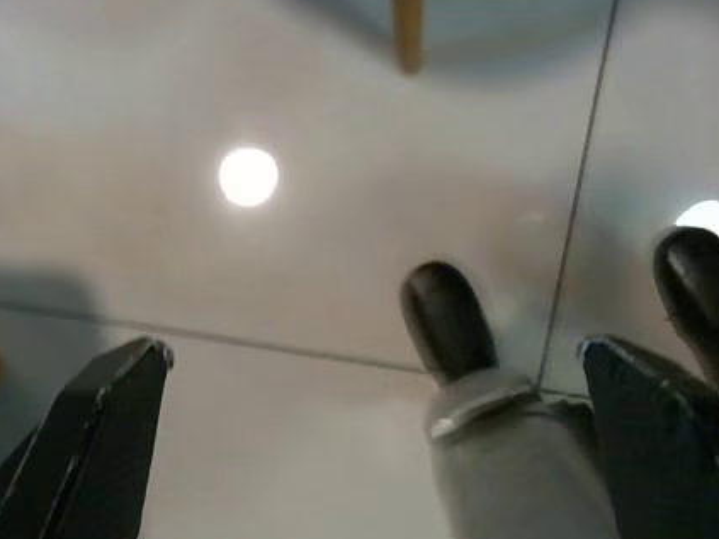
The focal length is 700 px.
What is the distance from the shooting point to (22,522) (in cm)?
6.8

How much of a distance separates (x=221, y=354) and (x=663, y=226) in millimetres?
461

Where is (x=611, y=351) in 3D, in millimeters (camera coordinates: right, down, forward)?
(39, 13, 108)

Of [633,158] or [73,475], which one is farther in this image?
[633,158]

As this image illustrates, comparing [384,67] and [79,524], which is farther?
[384,67]

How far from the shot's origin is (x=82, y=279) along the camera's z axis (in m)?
0.756

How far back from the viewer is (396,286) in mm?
706

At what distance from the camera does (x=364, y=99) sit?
0.700 m

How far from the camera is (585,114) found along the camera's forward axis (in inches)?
26.62

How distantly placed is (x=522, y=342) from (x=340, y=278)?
0.632ft

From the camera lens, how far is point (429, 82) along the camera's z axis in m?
0.691

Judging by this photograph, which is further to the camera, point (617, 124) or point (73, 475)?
point (617, 124)

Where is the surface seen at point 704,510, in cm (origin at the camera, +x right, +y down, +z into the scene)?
(3.9, 2.7, 7.9)

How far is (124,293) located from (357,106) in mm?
322

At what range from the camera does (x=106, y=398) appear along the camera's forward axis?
8.3cm

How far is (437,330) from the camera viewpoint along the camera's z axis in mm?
660

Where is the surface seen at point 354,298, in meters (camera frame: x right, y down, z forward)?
(-0.006, 0.030, 0.711)

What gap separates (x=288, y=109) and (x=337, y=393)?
0.976ft

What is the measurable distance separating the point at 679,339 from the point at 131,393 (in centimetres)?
67.3

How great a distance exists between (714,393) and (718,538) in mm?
18

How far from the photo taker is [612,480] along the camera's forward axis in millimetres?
105
